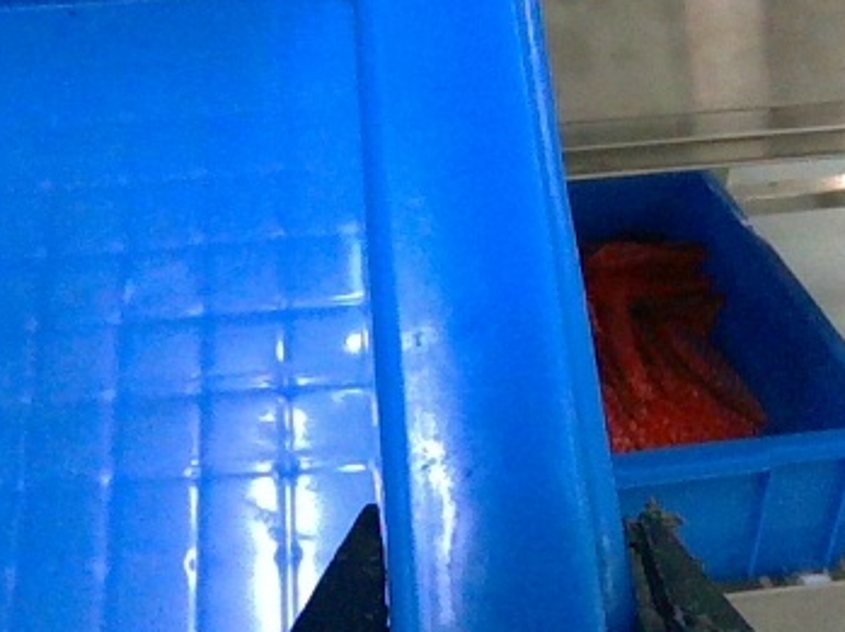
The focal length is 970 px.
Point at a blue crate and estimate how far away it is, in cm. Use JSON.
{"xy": [766, 504], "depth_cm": 81.0}
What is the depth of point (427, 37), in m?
0.09
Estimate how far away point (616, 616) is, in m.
0.08
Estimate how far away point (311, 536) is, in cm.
23.2
